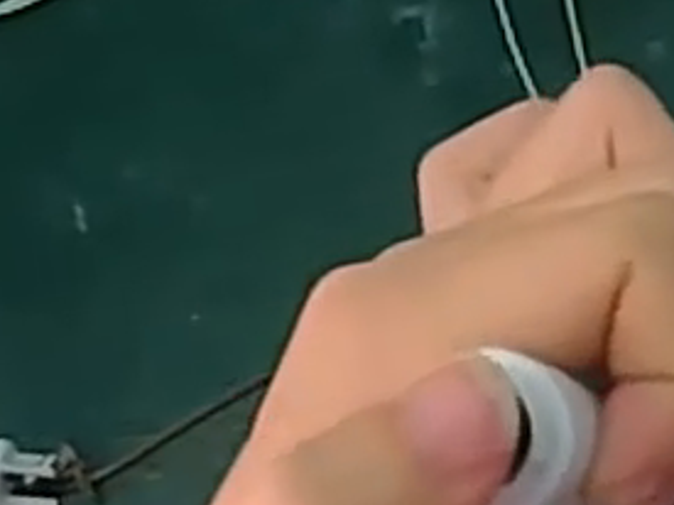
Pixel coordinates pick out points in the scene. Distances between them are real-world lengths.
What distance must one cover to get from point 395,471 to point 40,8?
0.258 meters

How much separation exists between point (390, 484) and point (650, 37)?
0.244 m

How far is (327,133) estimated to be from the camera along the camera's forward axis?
38.7 cm

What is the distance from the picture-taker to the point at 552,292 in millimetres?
196

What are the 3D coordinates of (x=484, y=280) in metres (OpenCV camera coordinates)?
(0.018, 0.003, 0.199)

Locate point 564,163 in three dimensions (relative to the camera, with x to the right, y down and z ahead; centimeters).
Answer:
(3.2, -1.3, 23.1)

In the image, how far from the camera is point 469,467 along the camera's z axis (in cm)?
17.6

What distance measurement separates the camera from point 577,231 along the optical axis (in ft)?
0.644

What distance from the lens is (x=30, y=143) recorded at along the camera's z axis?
39.2cm

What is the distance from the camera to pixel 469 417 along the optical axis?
176mm

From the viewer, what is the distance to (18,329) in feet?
1.225

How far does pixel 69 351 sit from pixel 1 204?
0.041m

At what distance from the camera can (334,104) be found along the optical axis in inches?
15.40

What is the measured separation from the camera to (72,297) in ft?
1.232

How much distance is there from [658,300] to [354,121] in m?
0.202

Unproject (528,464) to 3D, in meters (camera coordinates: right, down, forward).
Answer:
(0.022, 0.024, 0.184)

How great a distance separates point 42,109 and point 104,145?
1.8 cm
